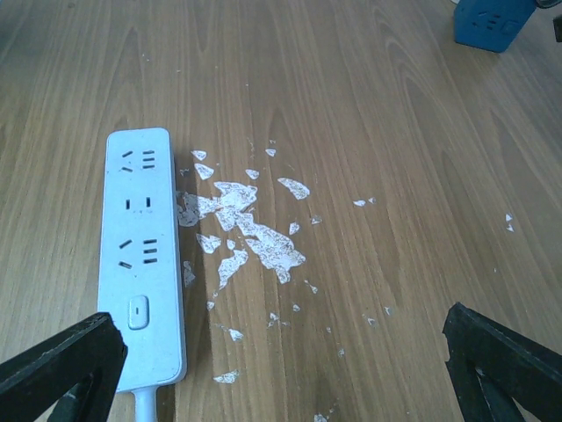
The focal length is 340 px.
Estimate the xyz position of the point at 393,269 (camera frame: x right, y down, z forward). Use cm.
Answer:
(8.0, 4.1, 24.5)

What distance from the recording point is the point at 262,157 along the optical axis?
284mm

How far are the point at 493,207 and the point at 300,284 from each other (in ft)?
0.577

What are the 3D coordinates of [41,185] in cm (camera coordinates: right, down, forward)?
(-17.8, -2.0, 25.1)

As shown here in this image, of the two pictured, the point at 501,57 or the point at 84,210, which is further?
the point at 501,57

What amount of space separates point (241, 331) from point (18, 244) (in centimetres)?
16.1

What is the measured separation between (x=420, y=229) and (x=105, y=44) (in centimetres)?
34.0

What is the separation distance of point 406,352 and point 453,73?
298mm

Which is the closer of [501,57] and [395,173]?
[395,173]

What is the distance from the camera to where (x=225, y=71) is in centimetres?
33.1

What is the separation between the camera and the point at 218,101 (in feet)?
1.018

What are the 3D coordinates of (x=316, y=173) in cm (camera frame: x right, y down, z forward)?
(2.8, -3.2, 28.0)

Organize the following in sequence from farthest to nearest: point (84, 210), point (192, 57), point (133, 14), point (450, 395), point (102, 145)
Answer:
point (133, 14) > point (192, 57) > point (102, 145) > point (84, 210) > point (450, 395)

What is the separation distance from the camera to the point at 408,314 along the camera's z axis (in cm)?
23.0

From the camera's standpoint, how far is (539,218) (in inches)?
11.01

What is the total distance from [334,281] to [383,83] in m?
0.217

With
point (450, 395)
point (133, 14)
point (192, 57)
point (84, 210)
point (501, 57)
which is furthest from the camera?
point (501, 57)

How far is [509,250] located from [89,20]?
44.8 centimetres

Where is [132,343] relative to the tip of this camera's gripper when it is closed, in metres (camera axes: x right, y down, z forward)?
(-0.080, 0.036, 0.084)

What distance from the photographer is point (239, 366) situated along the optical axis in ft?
0.670

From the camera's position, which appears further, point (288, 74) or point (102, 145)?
point (288, 74)

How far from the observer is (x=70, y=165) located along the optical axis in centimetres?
26.2

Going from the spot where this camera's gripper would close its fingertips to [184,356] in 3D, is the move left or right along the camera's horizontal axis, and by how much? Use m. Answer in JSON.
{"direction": "left", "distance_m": 0.054}

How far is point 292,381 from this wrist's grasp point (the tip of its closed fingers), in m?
0.127

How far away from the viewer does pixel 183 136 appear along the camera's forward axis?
28.7 cm

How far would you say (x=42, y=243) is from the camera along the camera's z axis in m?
0.230

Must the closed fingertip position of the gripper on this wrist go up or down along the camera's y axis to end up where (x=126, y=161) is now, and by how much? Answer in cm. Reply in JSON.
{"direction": "up", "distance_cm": 6.8}
